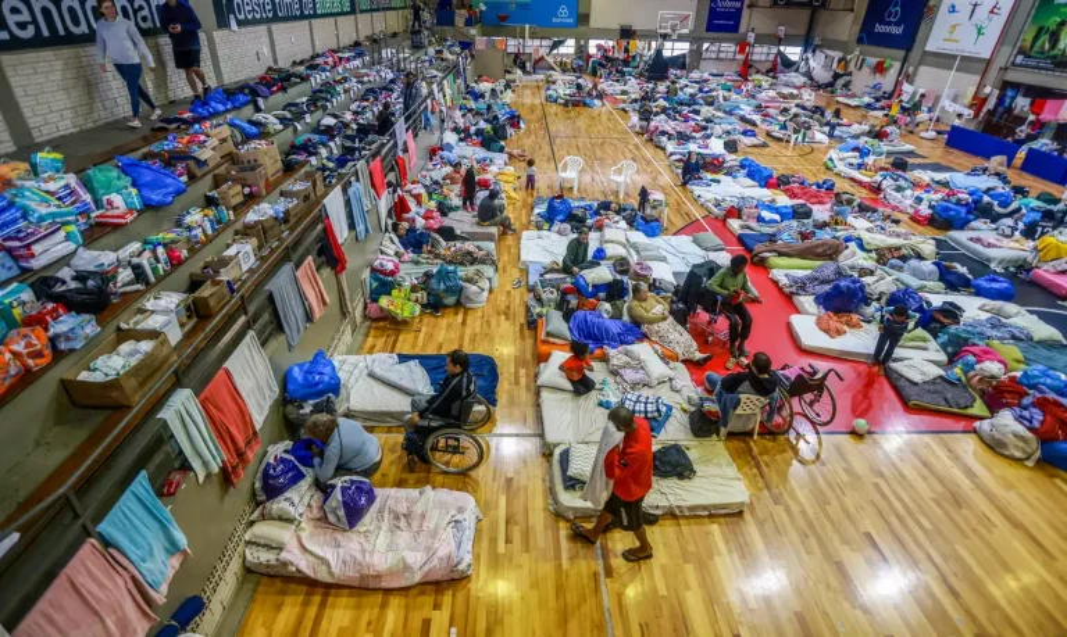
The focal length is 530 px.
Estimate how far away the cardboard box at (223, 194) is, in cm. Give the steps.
Edges: (205, 195), (244, 195)
Actual span ≈ 38.6 cm
Span in pixels = 244 - 205 = 39 px
Depth = focal length · actual span / span in pixels = 530 · 38.6 / 39 = 524.6 cm
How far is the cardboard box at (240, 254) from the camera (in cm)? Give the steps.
Edges: (230, 246), (254, 265)
Actual span ≈ 27.1 cm
Span in pixels = √((254 - 230)² + (265 - 246)²) = 31 px
Depth = focal length · actual span / span in pixels = 530 · 27.1 / 31 = 463.3 cm
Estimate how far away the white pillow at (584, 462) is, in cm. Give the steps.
Edges: (593, 443), (585, 482)
Actual span ≈ 38.4 cm
Span in pixels = √((593 - 585)² + (482 - 443)²) = 40 px
Depth = focal length · actual span / span in pixels = 530 · 38.4 / 40 = 508.8 cm
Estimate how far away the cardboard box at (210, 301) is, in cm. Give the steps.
Edges: (195, 312), (227, 285)
Actual span ≈ 32.0 cm
Span in pixels = √((227 - 195)² + (312 - 285)²) = 42 px
Depth = focal length · actual span / span in pixels = 530 · 32.0 / 42 = 403.8 cm
